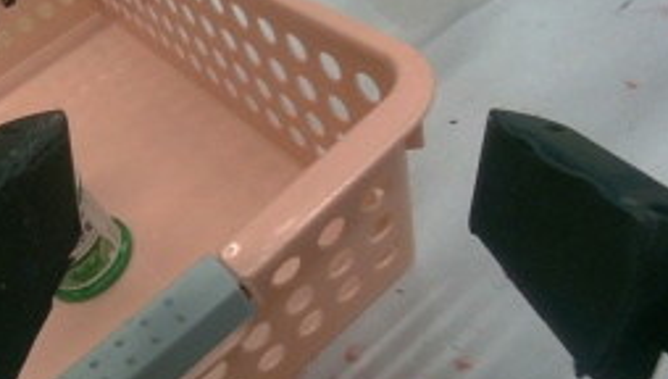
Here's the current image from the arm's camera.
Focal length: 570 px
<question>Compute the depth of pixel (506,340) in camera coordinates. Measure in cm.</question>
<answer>~17.6 centimeters.</answer>
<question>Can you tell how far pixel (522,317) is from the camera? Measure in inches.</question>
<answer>~7.1 inches.</answer>
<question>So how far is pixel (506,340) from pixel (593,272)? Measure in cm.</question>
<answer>~9.7 centimeters.</answer>
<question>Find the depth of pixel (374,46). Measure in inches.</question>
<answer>~5.5 inches.</answer>
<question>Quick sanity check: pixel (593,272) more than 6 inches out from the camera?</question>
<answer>Nope.</answer>
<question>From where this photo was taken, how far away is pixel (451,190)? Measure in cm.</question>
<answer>~21.2 centimeters.</answer>
